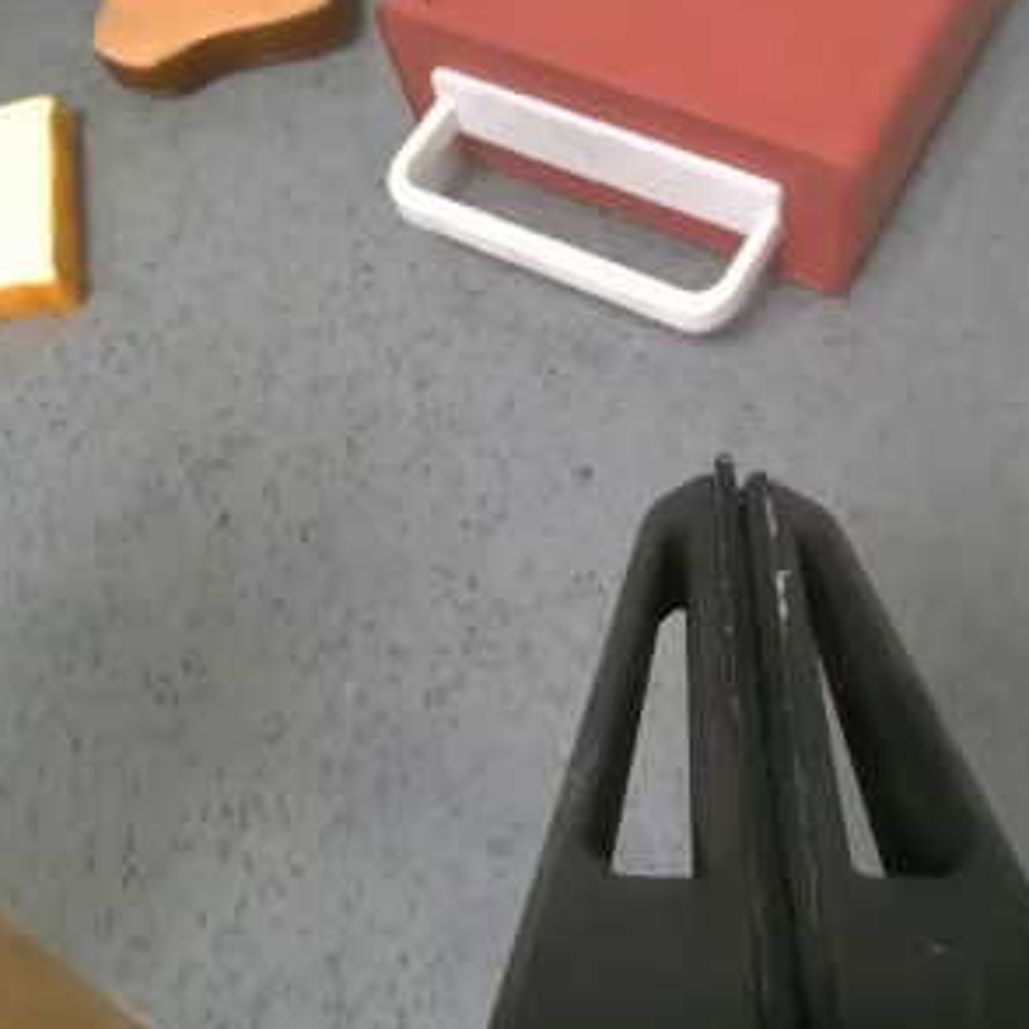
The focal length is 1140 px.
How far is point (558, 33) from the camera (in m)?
0.41
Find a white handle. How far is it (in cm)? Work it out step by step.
Location: (526, 124)
Edges: (558, 279), (611, 127)
Apparent span = sqrt((611 - 558)^2 + (279 - 127)^2) = 161 px
Actual span ≈ 6.1 cm
Depth = focal length * actual span / apparent span = 1140 * 6.1 / 161 = 43.2 cm
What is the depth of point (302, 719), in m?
0.41
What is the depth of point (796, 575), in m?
0.11
